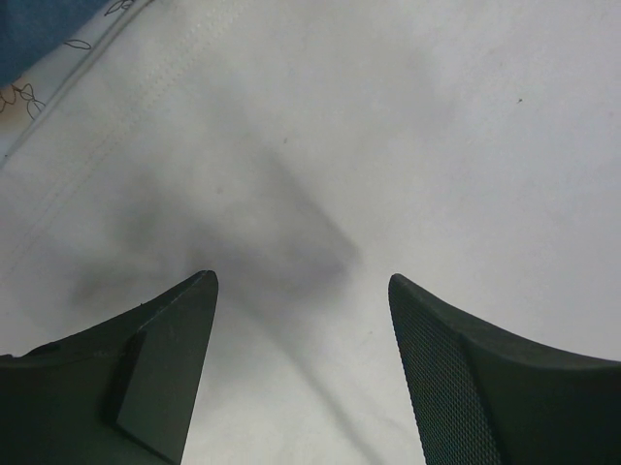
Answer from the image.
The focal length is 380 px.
depth of point (459, 218) relative to point (424, 27), how much more
I need it in inches. Just the number. 1.2
how far away is point (430, 366) from the camera in this shot
I need it in inches. Just the number. 4.0
Find the distance between point (83, 163) and the camera. I need it in inches. Just the number. 5.2
How far is point (42, 136) located from point (430, 366) in inches? Just the number. 5.6
Under 10 in from the camera, point (49, 100)? Reply YES or NO. YES
Compute the depth of point (42, 136) in camera coordinates. I need it in inches. Just the number. 5.0
